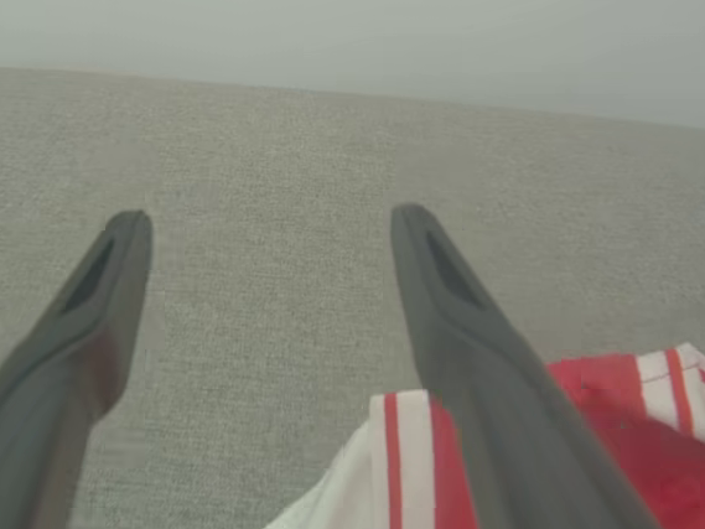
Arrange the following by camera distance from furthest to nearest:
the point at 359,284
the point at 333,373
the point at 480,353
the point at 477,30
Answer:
the point at 477,30
the point at 359,284
the point at 333,373
the point at 480,353

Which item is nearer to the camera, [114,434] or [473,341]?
[473,341]

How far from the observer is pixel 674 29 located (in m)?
0.602

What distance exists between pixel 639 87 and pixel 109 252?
0.679 m

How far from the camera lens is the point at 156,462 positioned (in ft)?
0.715

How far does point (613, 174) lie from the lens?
1.300 ft

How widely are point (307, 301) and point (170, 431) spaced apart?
0.272ft

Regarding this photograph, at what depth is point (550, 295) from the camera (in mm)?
301

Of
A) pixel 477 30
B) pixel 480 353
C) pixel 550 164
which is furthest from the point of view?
pixel 477 30

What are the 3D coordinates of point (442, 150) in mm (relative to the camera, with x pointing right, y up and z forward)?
(59, 75, 395)

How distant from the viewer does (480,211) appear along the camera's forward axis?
1.130 feet

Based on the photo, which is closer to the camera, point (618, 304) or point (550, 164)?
point (618, 304)

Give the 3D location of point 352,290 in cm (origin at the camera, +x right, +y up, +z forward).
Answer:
(-0.1, -1.2, 28.6)

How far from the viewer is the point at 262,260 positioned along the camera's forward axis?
0.294 metres

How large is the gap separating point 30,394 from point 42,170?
0.993ft

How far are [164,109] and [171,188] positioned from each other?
0.344 ft

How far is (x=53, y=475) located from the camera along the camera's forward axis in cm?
6.6

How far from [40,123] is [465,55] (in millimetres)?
422

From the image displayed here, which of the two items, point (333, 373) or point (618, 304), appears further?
point (618, 304)

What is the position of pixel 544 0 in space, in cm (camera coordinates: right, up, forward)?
(18.8, 25.8, 57.7)

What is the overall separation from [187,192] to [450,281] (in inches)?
10.32

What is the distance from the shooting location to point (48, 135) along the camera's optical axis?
360 mm

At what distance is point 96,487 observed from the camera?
210mm
